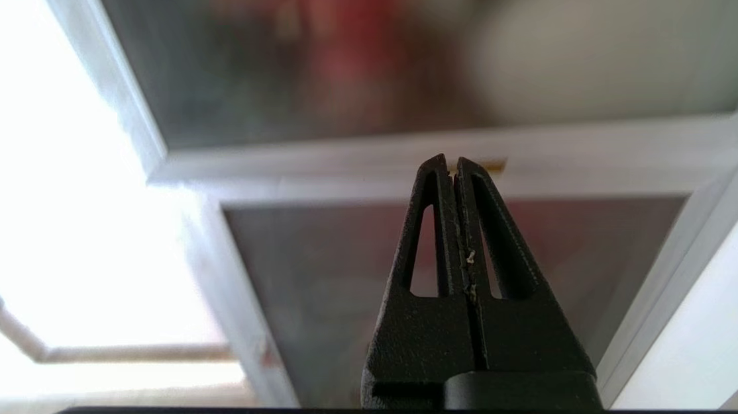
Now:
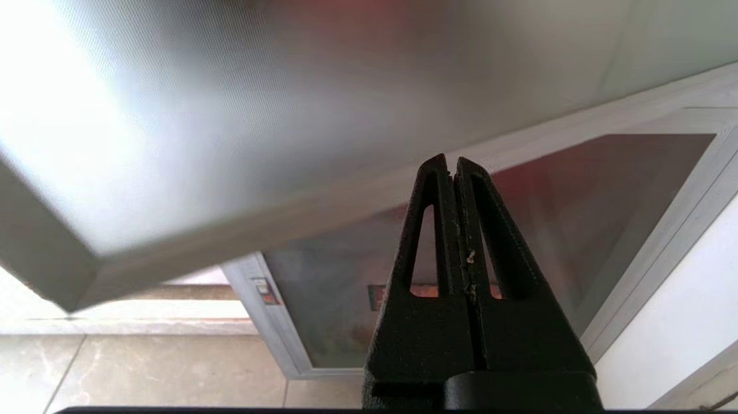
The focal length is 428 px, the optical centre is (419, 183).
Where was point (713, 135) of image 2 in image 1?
[688, 195]
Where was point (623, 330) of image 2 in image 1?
[624, 387]
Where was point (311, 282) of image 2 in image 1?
[310, 342]
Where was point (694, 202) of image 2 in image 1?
[678, 257]
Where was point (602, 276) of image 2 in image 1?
[597, 332]
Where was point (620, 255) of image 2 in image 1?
[613, 310]
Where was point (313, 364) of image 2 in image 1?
out of view
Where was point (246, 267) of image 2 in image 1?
[245, 325]
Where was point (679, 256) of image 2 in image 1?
[671, 310]
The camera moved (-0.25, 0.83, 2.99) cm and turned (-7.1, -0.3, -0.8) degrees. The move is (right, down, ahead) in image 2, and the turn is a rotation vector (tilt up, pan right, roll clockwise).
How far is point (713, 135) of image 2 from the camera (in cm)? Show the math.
Same point in image 1: (688, 195)
Lens distortion: small
Corrected for the turn = (688, 195) rotated by (7.1, 0.3, 0.8) degrees = (692, 146)
Parallax in x = 692 - 713 = -21 px
Pixels from centre = 692 - 419 = 273 px
Depth = (focal length * move right - pixels from centre * move ahead) / parallax = (428 * (-0.25) - 273 * 2.99) / (-21) = (-107 - 816.27) / (-21) = -923.27 / (-21) = 44.0 cm
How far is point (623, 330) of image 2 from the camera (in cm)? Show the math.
Same point in image 1: (624, 387)
Lens distortion: small
Corrected for the turn = (624, 387) rotated by (7.1, 0.3, 0.8) degrees = (614, 328)
Parallax in x = 614 - 623 = -9 px, too small to triangulate
Estimated depth ~ 79.1 cm
